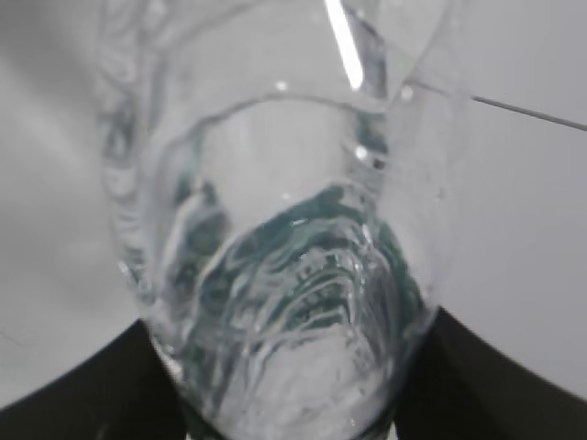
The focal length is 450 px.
Input: Which of point (521, 382) and point (572, 98) is at the front, depth-wise?
Output: Point (521, 382) is the nearer one.
Input: Which is the more faraway one, point (473, 240) or point (157, 404)?
Output: I'd go with point (473, 240).
Input: How far is point (497, 170) from where the picture was taken (cm)?
Output: Its depth is about 39.9 cm.
Input: Give an estimate of the distance between point (473, 240) and point (92, 67). Answer in cm.
Output: 30.9 cm or so.
